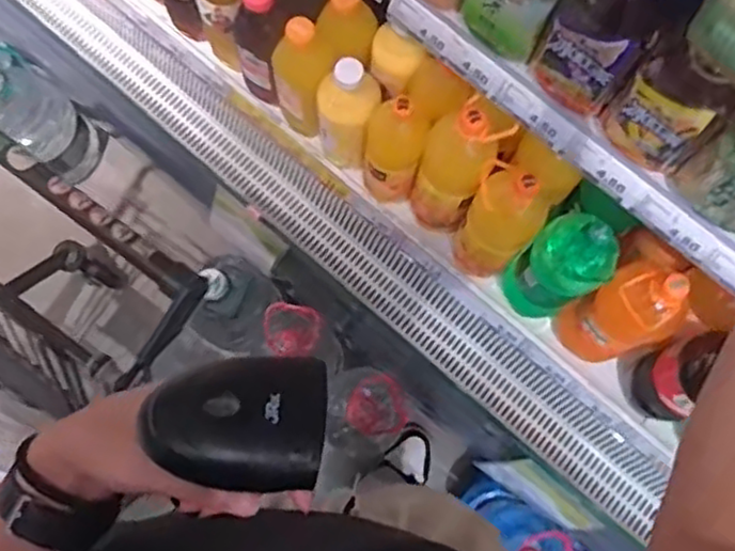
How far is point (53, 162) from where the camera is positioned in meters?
1.46

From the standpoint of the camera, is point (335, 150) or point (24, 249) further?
point (24, 249)

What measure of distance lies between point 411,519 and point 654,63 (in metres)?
0.46

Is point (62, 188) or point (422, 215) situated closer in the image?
point (62, 188)

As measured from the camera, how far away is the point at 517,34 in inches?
29.71

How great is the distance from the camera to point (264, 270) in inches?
48.94

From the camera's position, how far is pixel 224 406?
1.133ft

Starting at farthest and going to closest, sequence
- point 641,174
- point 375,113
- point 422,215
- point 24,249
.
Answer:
point 24,249 > point 422,215 > point 375,113 > point 641,174

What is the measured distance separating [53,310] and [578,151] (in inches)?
43.17

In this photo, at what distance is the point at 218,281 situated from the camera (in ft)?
3.92

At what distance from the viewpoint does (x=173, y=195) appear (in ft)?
5.21

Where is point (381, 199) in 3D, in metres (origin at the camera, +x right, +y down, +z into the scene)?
(0.023, -0.120, 1.163)

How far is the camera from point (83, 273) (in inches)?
57.99

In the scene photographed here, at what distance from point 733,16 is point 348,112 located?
0.69 meters

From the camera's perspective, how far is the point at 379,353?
141.1 cm

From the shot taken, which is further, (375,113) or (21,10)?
(21,10)

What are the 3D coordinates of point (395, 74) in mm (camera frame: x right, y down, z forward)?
(40, -288, 1055)

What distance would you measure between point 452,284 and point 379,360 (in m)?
0.30

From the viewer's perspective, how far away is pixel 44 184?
26.54 inches

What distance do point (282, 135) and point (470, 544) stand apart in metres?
0.78

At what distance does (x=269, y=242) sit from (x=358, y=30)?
346 millimetres

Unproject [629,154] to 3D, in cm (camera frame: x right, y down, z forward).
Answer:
(27.2, -12.6, 76.6)

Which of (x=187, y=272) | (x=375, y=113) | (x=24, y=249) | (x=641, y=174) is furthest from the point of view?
(x=24, y=249)
